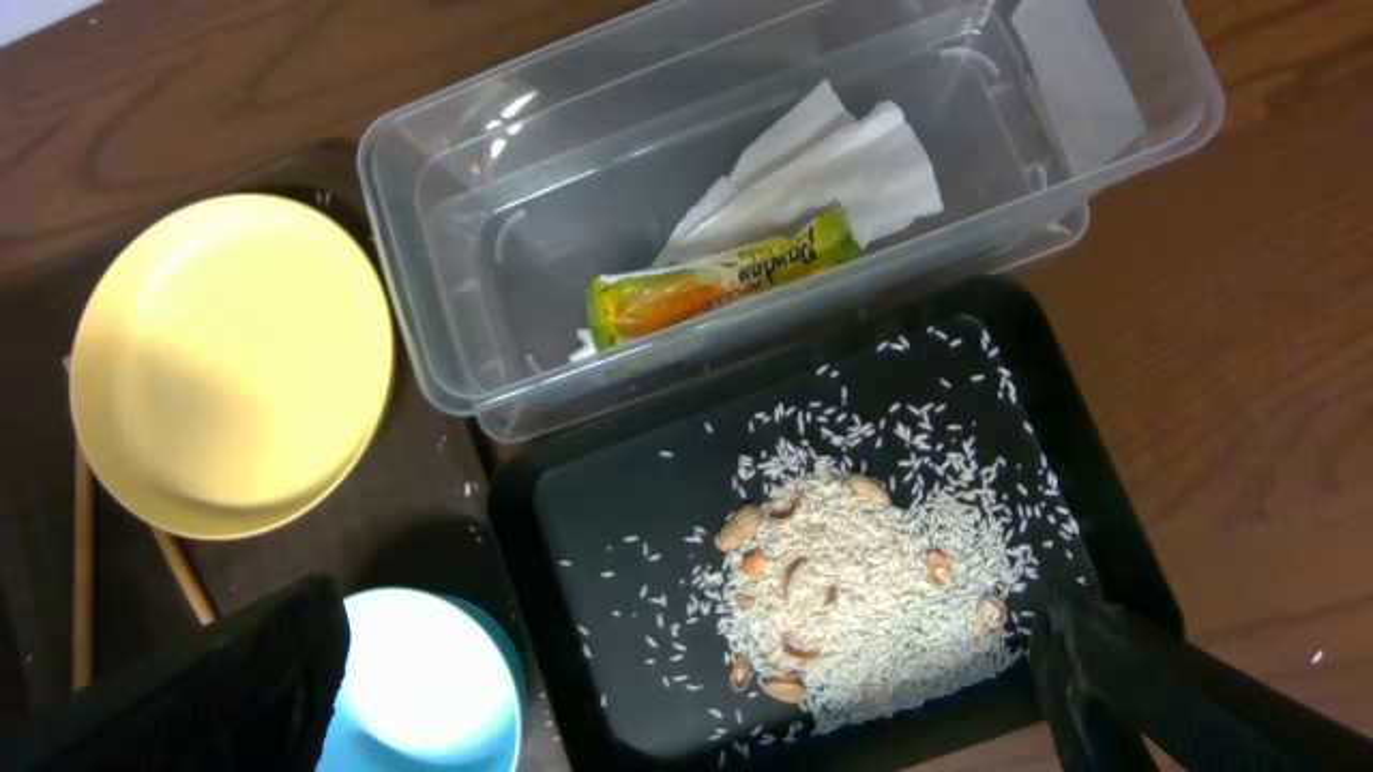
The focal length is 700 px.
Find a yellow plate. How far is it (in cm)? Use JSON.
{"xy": [230, 352], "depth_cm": 38.6}
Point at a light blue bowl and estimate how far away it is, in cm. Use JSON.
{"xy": [425, 704], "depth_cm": 35.0}
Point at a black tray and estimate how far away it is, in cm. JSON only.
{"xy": [593, 490], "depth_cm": 35.5}
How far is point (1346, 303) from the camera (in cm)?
33.1
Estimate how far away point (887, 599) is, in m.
0.331
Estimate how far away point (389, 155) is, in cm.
29.1
